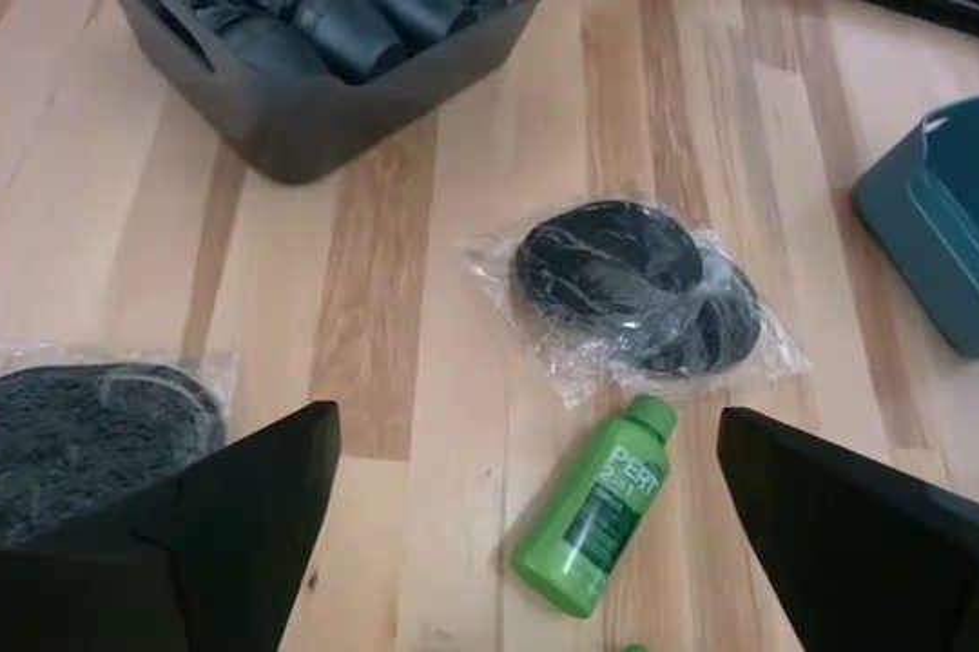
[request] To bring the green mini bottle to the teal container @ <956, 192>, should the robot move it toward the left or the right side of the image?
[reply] Right.
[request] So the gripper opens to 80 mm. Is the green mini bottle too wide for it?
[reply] Nope.
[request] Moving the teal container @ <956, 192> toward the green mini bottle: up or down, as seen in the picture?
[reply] Down.
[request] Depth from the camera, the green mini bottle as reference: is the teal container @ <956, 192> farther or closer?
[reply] Farther.
